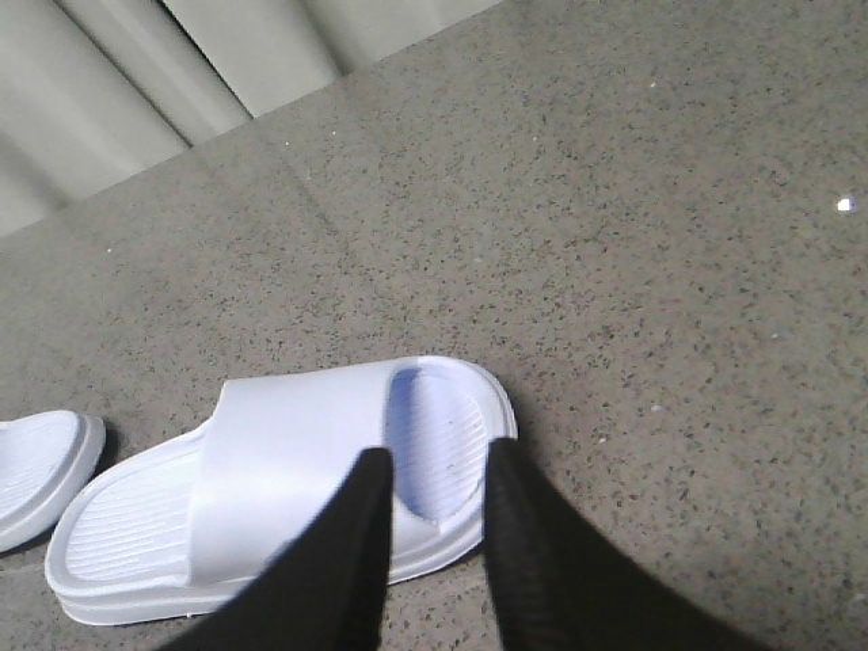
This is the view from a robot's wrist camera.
The sideways correction needed to align the end effector with the slipper at 49,450 is 22.0 centimeters left.
In the pointing direction, the distance still to close between the jaws and the slipper at 49,450 is 23.6 centimeters.
